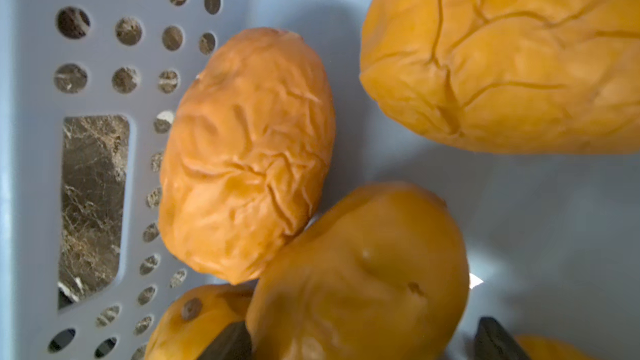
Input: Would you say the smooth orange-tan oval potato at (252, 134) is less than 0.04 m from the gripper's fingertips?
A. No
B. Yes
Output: A. No
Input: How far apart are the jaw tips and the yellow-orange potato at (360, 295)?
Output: 19 mm
